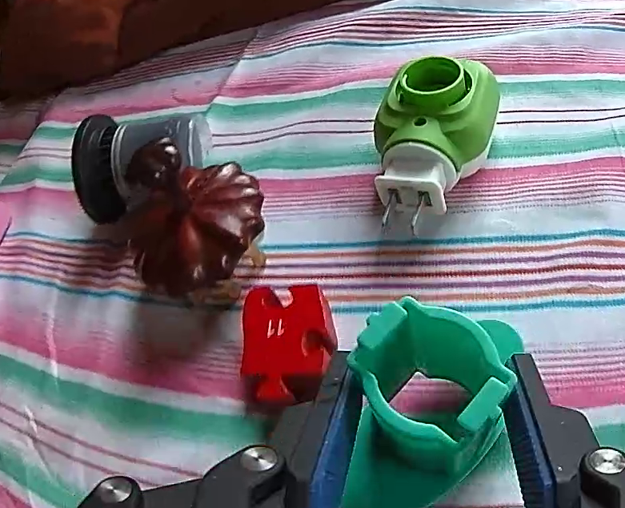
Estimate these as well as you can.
Q1. Which is farther out, the point at (565,368) or the point at (386,278)?
A1. the point at (386,278)

Q2. Looking at this photo, what's the depth of the point at (191,469)?
A2. 0.166 m

Q3. depth from camera for the point at (470,479)
A3. 0.134 m

Q4. What's the distance to the point at (366,127) from the camera position?
A4. 0.245 m

Q5. Hey, which is nearer the camera, the point at (25,114) or the point at (421,363)?
A5. the point at (421,363)

